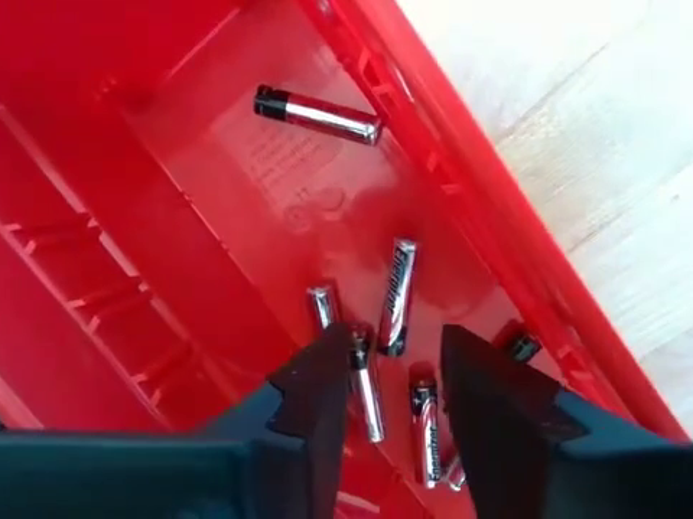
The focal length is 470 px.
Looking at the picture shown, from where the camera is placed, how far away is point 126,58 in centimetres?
14.7

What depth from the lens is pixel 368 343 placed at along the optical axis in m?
0.176

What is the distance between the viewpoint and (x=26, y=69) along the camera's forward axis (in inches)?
4.85

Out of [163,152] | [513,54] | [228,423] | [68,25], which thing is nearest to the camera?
[228,423]

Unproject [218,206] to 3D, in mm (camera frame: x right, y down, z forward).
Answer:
(-48, -20, 175)

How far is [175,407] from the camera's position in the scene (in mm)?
119

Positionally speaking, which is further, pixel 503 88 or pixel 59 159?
pixel 503 88

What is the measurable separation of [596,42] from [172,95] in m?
0.144

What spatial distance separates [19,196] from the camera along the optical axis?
115 millimetres

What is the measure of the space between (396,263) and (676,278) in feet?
0.313

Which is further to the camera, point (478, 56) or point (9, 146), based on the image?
point (478, 56)

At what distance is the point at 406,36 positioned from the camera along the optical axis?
0.203ft

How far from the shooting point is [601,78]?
0.495ft

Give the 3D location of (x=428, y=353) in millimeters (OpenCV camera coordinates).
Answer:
(31, 36, 177)

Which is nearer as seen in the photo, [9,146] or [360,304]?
[9,146]

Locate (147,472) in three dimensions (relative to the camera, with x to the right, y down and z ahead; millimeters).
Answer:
(-15, 16, 34)

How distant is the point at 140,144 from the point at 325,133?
0.070m

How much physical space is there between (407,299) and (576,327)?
10.1cm

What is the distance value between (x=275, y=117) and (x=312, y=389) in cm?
11.5

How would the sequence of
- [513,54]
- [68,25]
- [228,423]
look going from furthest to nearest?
[513,54] > [68,25] > [228,423]

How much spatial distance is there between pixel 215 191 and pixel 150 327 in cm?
6.5

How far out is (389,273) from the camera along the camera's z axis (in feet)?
0.563

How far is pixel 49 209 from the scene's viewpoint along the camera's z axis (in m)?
0.121
